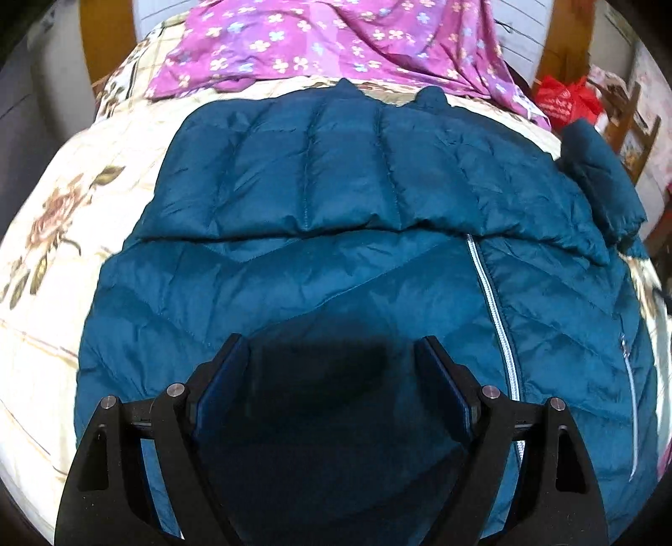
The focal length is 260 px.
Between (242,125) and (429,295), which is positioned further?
(242,125)

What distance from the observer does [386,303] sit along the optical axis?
135 millimetres

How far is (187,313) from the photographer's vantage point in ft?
0.414

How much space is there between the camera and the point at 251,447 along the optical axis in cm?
9.2

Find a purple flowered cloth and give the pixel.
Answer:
(336, 42)

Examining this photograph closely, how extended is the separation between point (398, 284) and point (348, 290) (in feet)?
0.092

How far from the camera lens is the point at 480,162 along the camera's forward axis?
18.7 centimetres

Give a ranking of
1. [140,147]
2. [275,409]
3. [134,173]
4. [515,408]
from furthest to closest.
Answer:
[140,147], [134,173], [275,409], [515,408]

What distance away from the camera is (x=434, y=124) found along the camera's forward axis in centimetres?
21.3

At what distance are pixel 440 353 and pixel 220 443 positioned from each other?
0.343 feet

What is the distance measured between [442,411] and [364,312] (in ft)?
0.217

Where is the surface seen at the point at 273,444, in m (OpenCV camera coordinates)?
(-0.026, 0.074, 0.094)

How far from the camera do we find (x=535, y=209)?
0.171m

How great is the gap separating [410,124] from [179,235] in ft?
0.721

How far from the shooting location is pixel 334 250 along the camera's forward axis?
0.501 ft

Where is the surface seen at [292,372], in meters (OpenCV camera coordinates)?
(-0.019, 0.045, 0.115)

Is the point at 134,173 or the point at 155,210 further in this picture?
the point at 134,173

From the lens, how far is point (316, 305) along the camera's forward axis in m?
0.135

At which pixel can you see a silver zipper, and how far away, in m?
(496,319), 0.134 m
